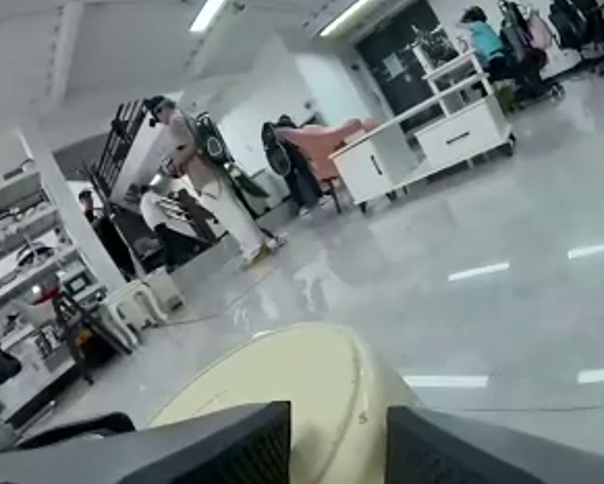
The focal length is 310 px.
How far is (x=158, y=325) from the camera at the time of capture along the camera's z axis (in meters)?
2.577

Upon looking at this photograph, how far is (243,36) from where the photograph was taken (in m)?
4.475

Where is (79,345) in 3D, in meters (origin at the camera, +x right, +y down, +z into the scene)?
(-2.007, 0.898, 2.462)

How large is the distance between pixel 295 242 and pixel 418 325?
1999 millimetres

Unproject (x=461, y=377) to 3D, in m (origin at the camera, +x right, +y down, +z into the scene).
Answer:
(0.232, 0.200, 0.399)

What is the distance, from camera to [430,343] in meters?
0.512

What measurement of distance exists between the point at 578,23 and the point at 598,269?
4590 millimetres

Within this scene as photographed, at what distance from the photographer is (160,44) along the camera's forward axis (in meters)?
3.599

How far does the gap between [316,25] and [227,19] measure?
199.6 centimetres

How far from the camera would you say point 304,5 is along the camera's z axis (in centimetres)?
439.9

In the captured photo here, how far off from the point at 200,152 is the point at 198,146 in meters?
0.055

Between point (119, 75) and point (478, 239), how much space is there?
15.414ft

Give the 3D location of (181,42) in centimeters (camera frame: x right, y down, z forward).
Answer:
(-168.1, -269.3, 380.3)

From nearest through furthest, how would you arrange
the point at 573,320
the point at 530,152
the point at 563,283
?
the point at 573,320 < the point at 563,283 < the point at 530,152

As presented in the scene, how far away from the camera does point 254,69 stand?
16.273 feet

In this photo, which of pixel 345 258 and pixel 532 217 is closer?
pixel 532 217

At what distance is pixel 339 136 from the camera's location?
2.355 m

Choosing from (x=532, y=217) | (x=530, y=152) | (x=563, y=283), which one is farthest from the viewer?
(x=530, y=152)

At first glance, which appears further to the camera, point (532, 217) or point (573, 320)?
point (532, 217)

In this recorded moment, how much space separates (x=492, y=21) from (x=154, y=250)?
671.1 cm

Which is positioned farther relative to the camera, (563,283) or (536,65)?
(536,65)

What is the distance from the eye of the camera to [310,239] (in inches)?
88.50

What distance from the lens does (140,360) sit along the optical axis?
68.53 inches
